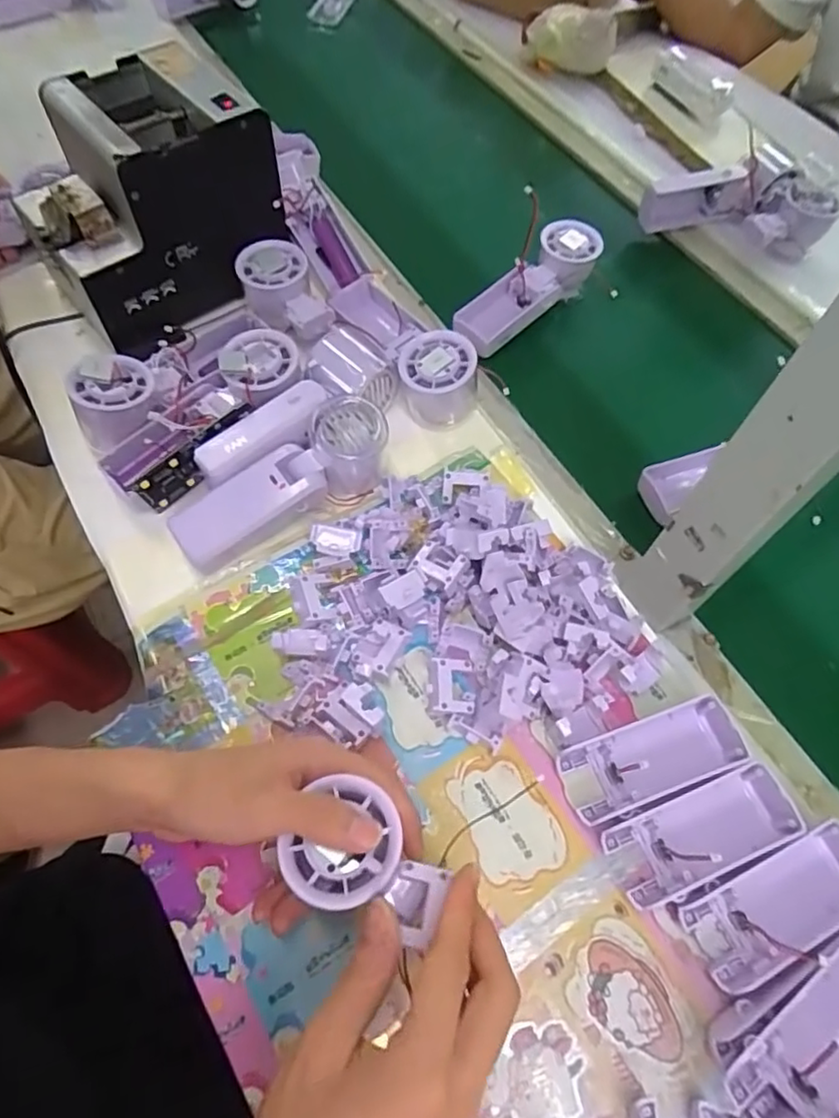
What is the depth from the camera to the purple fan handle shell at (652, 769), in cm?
38.1
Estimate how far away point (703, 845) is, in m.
0.347
